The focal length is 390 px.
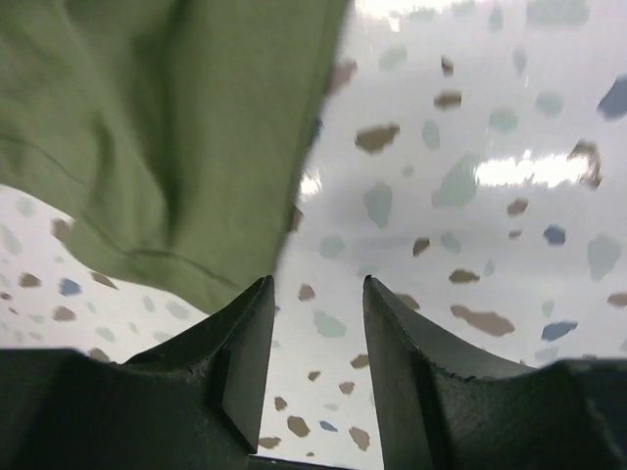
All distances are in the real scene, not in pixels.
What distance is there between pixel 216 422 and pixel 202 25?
0.512ft

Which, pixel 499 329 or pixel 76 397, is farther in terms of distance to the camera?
pixel 499 329

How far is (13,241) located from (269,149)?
0.189m

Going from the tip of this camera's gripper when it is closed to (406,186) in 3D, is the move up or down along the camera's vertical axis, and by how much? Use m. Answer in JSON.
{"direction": "up", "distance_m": 0.042}

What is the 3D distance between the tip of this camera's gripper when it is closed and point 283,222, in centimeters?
5.3

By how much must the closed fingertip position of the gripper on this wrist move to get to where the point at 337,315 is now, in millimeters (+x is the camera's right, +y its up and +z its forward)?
(10, -22, 57)

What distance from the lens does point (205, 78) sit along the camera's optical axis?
17.0 centimetres

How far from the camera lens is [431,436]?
0.061m

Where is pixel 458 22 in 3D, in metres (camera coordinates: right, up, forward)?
(0.050, 0.080, 0.140)

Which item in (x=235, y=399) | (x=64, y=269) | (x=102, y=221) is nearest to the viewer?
(x=235, y=399)

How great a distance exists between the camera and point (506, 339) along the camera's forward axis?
0.189 meters

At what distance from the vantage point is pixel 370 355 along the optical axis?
0.420 ft

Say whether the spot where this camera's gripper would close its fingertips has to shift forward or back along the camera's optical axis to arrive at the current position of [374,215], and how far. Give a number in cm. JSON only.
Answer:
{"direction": "forward", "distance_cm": 2.9}

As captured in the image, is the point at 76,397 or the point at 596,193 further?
the point at 596,193

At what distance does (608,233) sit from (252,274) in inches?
6.52

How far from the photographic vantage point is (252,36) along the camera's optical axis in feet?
0.519

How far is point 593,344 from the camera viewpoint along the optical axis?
0.587 ft

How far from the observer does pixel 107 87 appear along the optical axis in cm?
16.5

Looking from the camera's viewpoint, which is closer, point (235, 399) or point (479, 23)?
point (235, 399)

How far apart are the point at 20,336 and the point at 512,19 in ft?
1.177

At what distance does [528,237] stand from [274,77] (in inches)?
5.07

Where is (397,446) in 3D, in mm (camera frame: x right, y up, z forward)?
(17, -46, 85)

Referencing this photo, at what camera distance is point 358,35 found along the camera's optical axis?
0.489ft

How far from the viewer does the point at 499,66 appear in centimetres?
14.2

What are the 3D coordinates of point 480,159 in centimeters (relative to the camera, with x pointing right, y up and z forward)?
(6.5, 3.4, 15.7)

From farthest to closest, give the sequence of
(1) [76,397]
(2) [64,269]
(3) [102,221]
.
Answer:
(2) [64,269] > (3) [102,221] > (1) [76,397]
